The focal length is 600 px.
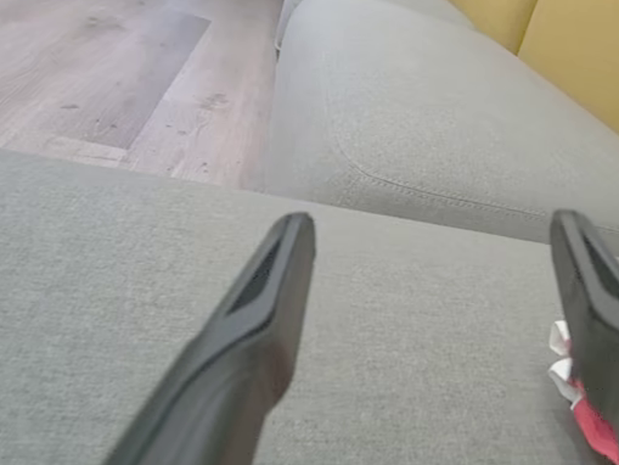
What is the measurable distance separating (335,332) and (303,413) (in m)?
0.051

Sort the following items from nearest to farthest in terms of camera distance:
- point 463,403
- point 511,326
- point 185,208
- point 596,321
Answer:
point 596,321 < point 463,403 < point 511,326 < point 185,208

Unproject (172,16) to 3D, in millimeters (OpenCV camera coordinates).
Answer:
(-470, -752, 2134)

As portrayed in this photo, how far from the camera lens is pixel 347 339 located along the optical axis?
27.7cm

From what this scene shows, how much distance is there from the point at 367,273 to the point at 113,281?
127mm

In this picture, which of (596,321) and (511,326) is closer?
(596,321)

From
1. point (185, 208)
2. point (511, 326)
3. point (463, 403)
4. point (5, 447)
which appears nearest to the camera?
point (5, 447)

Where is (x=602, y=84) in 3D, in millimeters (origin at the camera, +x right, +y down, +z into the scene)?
(591, -299, 1108)

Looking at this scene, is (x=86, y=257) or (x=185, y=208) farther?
(x=185, y=208)

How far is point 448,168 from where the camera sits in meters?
0.598

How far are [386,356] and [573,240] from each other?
0.620 feet

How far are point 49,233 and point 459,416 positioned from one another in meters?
0.209

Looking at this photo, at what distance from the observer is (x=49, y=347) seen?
243 mm

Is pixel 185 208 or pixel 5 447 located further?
pixel 185 208

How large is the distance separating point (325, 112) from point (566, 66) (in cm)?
84.2

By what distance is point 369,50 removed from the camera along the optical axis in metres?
0.911

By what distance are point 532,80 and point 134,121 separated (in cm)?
82.6

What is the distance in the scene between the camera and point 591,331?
0.253 ft

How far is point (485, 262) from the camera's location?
0.382 meters

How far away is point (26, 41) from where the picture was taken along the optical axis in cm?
157.4

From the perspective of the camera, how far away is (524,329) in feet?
1.026

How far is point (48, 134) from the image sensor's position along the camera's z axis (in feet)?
3.912

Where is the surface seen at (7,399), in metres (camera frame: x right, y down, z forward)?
(-0.097, 0.054, 0.220)
